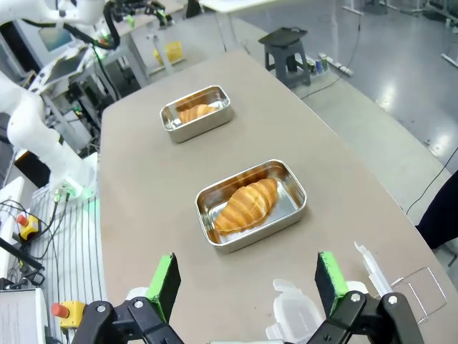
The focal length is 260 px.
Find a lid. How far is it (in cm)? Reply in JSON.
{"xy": [295, 304], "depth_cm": 28.2}
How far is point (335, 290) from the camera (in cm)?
10.3
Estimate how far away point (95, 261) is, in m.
0.672
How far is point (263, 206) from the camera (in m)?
0.460
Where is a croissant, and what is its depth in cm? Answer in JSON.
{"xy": [252, 202], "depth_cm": 45.9}
